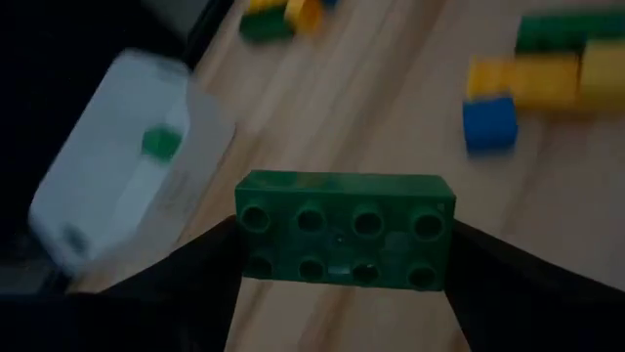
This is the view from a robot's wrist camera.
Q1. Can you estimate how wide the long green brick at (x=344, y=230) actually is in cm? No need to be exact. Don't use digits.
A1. three centimetres

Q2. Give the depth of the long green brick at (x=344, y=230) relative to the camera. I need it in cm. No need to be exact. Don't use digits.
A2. nine centimetres

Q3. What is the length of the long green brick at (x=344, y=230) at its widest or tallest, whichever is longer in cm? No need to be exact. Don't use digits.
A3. six centimetres

